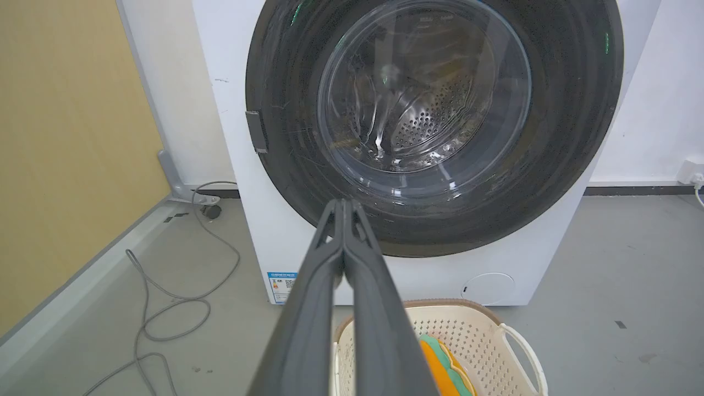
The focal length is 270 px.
Which is closer: the point at 328,84, the point at 203,238?
A: the point at 203,238
B: the point at 328,84
B
Camera-to-point at 333,78 range?
A: 0.40 meters
B: 0.19 meters
A
Is the point at 211,314 further away from the camera than the point at 446,50?
A: Yes
B: No
A
I need the actual distance from the point at 211,314 to the point at 82,141, not the on-screen one.
A: 2.52 meters
B: 1.23 meters
C: 5.16 meters
D: 0.60 meters
D
Tell me the distance from the viewpoint to the point at 82,141.
A: 0.37 meters
B: 1.39 meters
C: 0.72 meters
C
